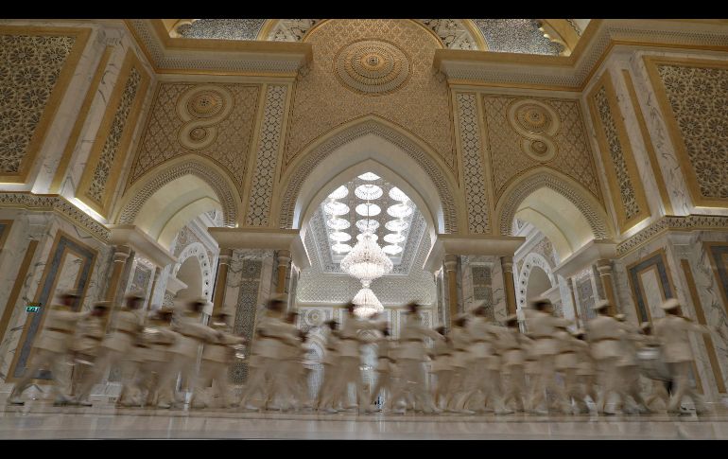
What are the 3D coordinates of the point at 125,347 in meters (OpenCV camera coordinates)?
(-1.90, 0.94, 3.52)

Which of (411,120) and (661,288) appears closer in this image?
(661,288)

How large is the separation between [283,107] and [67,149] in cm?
308

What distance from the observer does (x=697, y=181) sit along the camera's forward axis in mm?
5816

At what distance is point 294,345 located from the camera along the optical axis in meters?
3.77

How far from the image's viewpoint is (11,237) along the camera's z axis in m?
5.02

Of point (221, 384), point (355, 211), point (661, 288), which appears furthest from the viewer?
point (355, 211)

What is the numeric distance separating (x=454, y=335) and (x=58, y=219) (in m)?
4.72

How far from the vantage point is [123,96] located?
21.6 ft

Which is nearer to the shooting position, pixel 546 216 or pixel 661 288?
pixel 661 288

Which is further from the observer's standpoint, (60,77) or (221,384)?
(60,77)

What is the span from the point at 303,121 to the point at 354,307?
4093mm

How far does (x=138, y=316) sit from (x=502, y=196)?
16.8ft

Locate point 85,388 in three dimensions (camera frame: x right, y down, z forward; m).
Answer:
(-2.27, 1.29, 3.60)

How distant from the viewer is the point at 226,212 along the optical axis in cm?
650

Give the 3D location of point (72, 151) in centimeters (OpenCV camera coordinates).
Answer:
(-372, -99, 564)

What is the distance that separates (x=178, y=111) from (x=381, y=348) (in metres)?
5.46

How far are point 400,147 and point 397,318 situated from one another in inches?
295

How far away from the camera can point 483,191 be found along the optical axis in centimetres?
671

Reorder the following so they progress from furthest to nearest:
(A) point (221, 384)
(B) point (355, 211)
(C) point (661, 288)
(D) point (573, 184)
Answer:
(B) point (355, 211) > (D) point (573, 184) > (C) point (661, 288) > (A) point (221, 384)

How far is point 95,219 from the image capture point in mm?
5867

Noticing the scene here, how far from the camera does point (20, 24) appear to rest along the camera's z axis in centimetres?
634

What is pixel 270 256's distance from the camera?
6191 mm
